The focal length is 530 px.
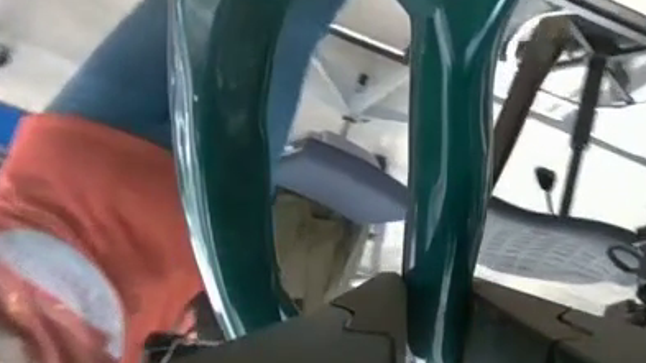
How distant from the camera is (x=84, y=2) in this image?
2.82 m

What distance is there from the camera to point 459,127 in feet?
0.27

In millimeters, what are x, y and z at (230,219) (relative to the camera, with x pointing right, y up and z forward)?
(-15, -7, 93)

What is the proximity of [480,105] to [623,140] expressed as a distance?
2408 mm

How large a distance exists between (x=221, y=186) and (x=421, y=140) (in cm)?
3.4

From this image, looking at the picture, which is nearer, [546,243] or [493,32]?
[493,32]

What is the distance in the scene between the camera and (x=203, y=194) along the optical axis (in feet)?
0.30

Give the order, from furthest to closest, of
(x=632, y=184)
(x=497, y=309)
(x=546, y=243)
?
(x=632, y=184)
(x=546, y=243)
(x=497, y=309)

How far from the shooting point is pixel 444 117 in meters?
0.08

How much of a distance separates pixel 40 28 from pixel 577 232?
3.30m

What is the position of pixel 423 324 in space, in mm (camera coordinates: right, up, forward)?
(18, -26, 93)

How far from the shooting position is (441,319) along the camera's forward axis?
0.09m

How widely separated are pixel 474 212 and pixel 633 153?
2.50 meters

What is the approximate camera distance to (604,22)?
11.74 inches

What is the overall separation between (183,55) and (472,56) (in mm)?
44

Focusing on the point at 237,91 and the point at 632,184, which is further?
the point at 632,184

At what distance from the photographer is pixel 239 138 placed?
0.09m

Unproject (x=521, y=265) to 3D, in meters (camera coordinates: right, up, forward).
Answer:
(0.470, -0.198, 1.207)

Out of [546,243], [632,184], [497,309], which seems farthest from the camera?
[632,184]

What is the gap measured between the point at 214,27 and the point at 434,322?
6.1 cm

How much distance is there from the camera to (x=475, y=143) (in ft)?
0.28

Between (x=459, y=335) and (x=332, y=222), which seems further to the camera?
(x=332, y=222)

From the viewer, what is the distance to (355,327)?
6.7 cm
